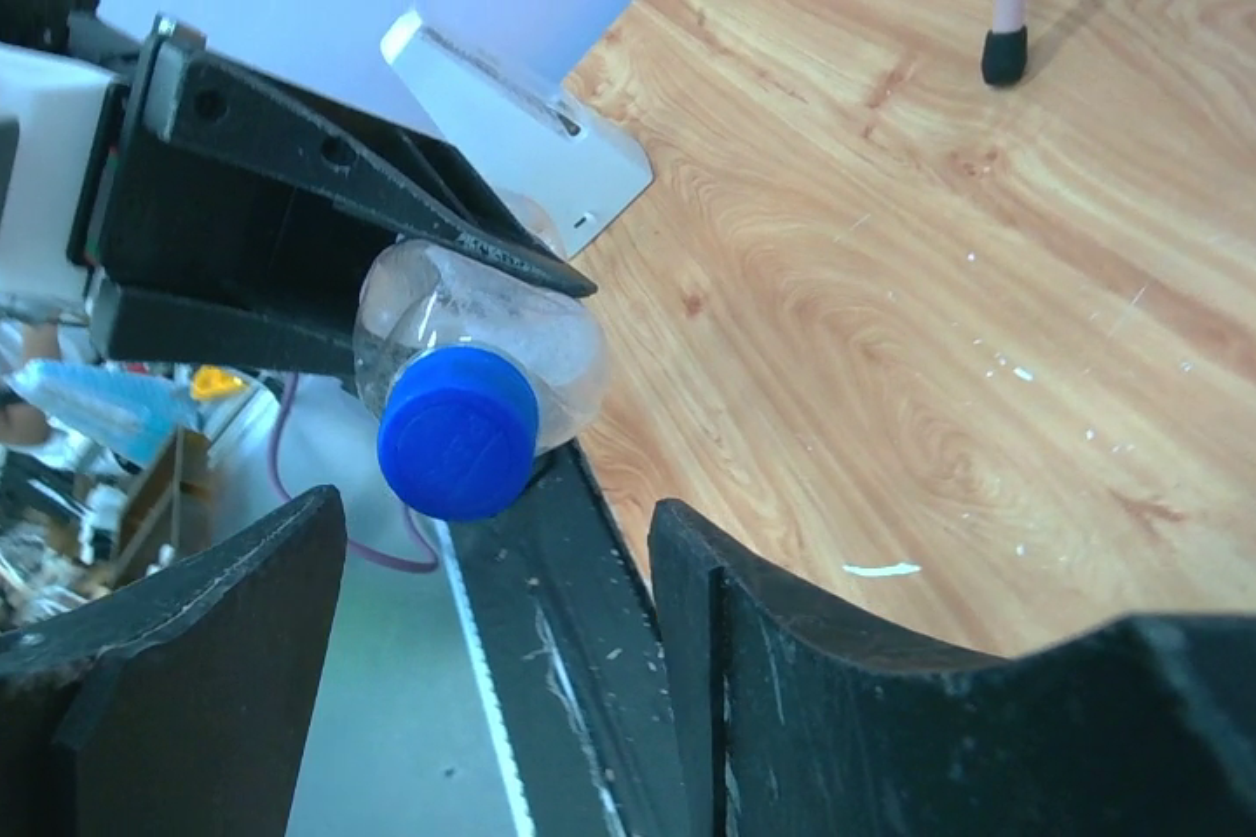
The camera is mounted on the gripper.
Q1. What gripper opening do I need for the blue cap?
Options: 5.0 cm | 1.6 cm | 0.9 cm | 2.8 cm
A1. 2.8 cm

